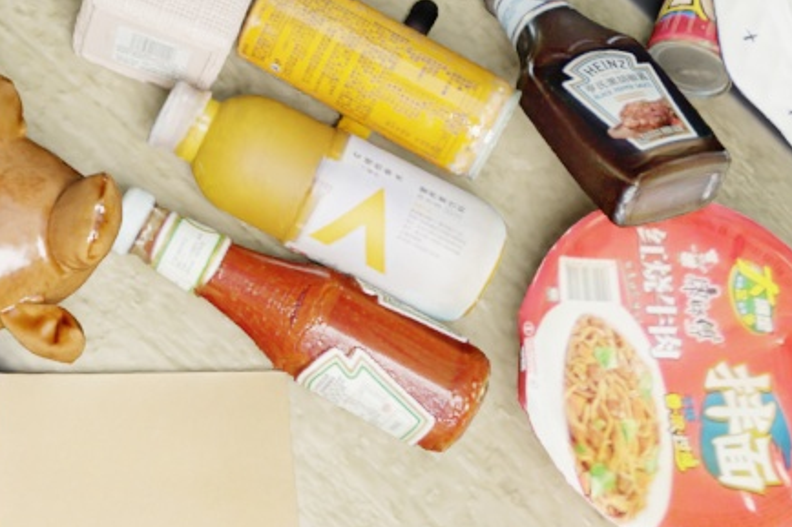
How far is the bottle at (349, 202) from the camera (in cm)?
86.6
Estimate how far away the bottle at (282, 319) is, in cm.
84.4
